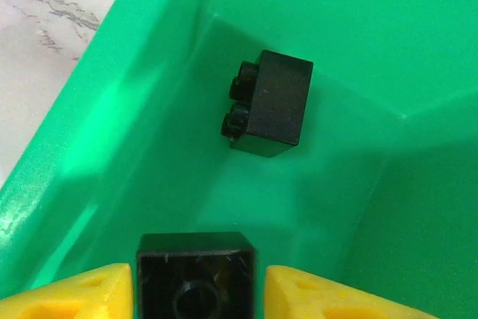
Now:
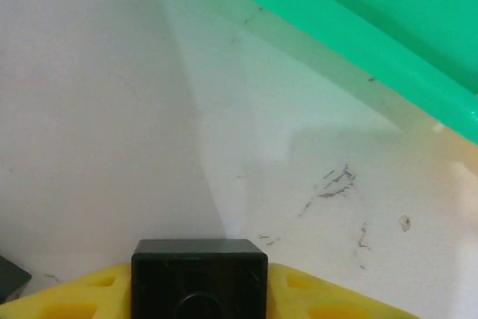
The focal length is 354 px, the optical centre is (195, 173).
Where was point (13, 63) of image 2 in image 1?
out of view
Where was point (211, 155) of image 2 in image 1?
out of view
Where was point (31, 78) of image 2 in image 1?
out of view
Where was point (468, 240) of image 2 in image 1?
out of view
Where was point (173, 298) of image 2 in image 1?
moved
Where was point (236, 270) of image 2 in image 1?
moved
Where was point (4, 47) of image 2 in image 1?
out of view
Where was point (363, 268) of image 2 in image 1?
out of view
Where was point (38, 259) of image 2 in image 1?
out of view
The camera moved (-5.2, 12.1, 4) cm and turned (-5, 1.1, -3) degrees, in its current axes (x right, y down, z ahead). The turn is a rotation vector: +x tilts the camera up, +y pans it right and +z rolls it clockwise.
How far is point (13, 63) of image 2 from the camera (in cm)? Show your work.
In image 1: out of view, so can't triangulate
Depth by eye ≈ 10.0 cm
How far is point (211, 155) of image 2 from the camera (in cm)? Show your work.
In image 1: out of view, so can't triangulate
Depth by eye ≈ 10.6 cm
